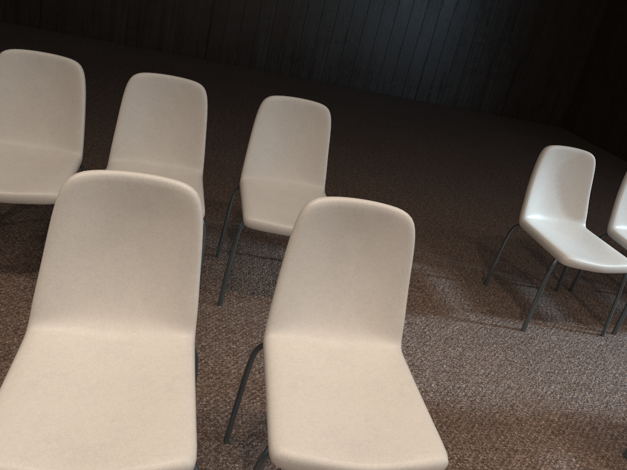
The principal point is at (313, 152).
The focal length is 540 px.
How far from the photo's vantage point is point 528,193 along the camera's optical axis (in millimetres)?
2997

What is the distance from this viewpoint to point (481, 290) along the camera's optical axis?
122 inches

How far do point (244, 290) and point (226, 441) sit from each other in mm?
873

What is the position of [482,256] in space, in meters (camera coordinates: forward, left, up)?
(3.55, -1.11, -0.69)

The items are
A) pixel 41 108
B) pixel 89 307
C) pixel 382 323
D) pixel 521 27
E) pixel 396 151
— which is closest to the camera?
pixel 89 307

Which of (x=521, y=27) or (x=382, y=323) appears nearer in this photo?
(x=382, y=323)

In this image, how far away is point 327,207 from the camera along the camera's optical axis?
1.57 meters

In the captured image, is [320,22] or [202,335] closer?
[202,335]

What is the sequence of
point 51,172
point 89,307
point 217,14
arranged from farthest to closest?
point 217,14 > point 51,172 > point 89,307

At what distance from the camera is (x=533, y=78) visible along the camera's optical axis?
8472mm

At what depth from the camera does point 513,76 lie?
8397 millimetres

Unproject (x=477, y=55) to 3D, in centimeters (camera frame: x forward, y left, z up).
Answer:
(817, -250, 147)

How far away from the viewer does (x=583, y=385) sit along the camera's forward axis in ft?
8.14

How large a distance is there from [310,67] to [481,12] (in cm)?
267

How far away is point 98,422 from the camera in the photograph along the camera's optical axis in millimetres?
1208

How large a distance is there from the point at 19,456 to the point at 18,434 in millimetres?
56

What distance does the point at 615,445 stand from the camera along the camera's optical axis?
2160 millimetres

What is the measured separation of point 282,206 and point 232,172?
151 cm

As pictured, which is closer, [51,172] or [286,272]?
[286,272]

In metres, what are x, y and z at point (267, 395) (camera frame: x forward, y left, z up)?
(1.39, 0.12, -0.63)

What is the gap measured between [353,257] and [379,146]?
3.82m

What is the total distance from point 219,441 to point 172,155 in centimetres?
130

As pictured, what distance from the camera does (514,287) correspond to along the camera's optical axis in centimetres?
323
